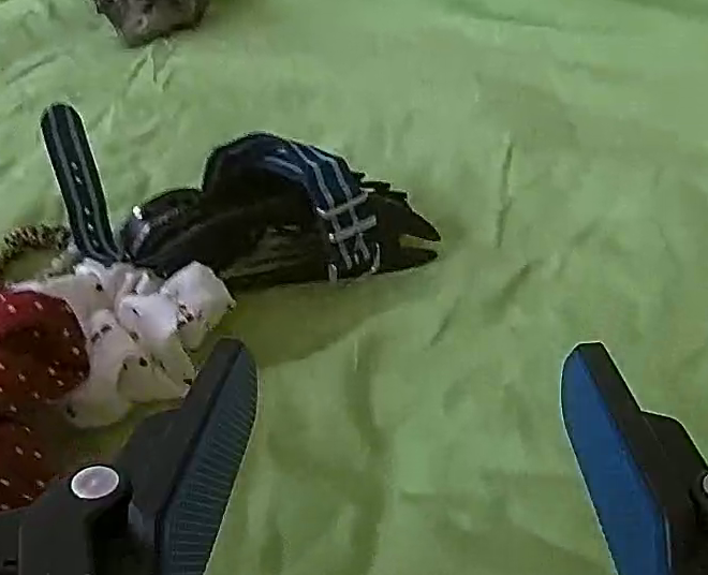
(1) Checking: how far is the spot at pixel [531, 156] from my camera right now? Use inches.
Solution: Depth: 11.8 inches.
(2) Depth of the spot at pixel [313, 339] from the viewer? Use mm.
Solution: 232 millimetres from the camera.
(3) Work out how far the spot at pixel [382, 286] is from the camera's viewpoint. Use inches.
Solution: Approximately 9.8 inches.
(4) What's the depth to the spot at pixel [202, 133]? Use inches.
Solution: Somewhere near 13.2 inches.
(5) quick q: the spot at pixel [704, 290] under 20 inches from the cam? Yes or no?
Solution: yes
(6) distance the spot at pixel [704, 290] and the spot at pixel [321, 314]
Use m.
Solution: It comes to 0.147 metres.
